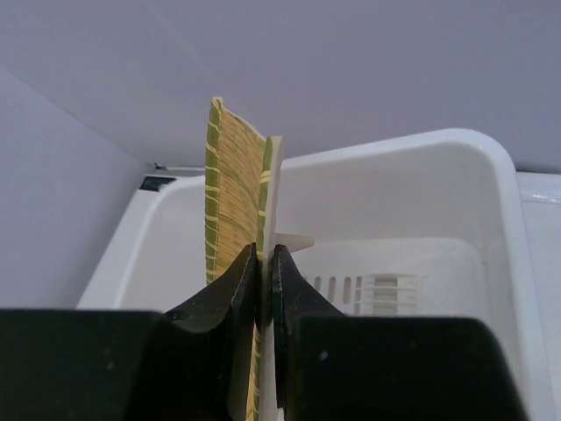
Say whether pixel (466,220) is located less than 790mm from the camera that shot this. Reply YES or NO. YES
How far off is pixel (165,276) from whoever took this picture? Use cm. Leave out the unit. 38.3
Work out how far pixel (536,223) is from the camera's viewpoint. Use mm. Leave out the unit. 337
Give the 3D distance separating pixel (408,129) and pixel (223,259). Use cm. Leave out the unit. 28.2
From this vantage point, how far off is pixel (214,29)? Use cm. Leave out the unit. 32.7
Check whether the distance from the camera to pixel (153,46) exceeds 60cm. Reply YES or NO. NO
